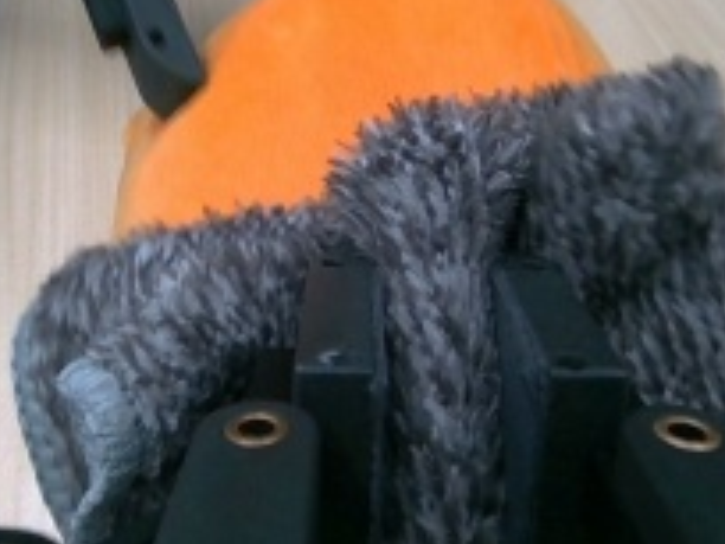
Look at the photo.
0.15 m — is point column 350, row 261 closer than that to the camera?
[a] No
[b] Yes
b
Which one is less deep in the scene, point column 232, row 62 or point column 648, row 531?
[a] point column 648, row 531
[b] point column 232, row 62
a
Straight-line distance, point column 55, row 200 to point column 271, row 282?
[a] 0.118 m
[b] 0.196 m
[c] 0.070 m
b
